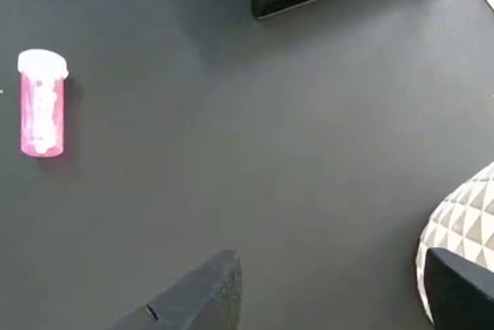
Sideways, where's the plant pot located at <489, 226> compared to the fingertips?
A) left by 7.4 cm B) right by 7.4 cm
B
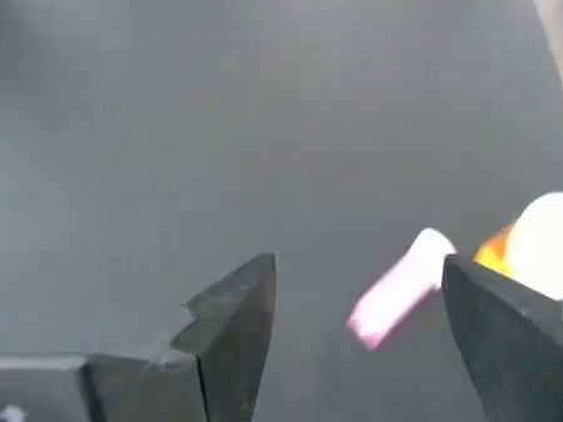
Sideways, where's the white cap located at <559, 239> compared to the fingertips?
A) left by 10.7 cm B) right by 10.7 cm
B
